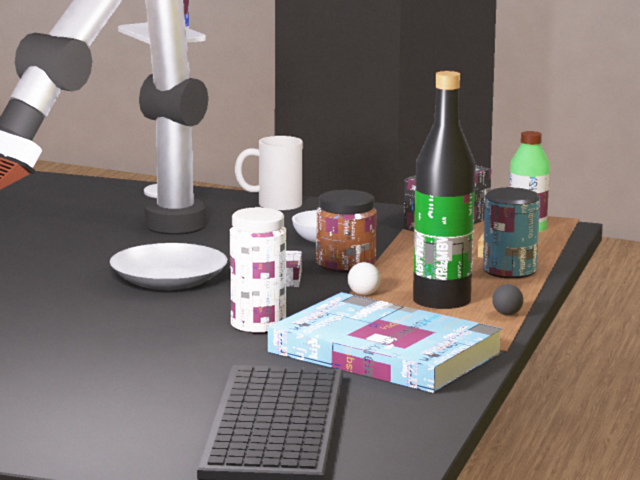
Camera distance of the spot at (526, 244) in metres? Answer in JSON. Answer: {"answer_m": 2.64}
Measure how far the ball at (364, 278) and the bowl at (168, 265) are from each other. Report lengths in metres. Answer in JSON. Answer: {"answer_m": 0.29}
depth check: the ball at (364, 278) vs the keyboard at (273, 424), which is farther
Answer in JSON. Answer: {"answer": "ball"}
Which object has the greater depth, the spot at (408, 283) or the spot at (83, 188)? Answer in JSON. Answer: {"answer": "spot at (83, 188)"}
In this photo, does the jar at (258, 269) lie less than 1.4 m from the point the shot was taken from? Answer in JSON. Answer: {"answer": false}
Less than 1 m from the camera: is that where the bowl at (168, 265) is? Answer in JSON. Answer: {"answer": false}
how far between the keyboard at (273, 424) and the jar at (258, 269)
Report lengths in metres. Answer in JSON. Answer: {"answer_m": 0.33}
